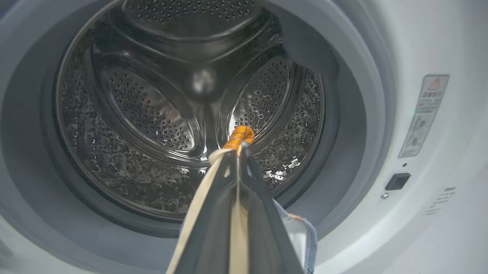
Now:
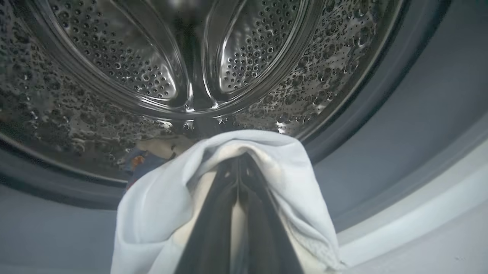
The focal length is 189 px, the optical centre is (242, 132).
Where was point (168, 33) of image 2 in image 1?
[192, 103]
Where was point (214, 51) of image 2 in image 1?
[225, 115]
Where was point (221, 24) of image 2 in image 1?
[231, 97]
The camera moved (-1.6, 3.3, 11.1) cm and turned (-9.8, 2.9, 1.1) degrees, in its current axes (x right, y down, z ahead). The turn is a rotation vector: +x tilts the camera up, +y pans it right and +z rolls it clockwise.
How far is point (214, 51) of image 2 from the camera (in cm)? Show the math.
Same point in image 1: (225, 115)
Lens distortion: small
Corrected for the turn = (225, 115) rotated by (9.8, -2.9, -1.1) degrees = (214, 82)
Disparity in y = 82 − 51 = 31 px
Pixels from centre = 82 − 132 = -50 px
Depth = (focal length × move down − pixels from centre × move ahead) ÷ disparity = (189 × 3.3 − (-50) × 11.1) ÷ 31 = (623.7 − (-555)) ÷ 31 = 1178.7 ÷ 31 = 38.0 cm
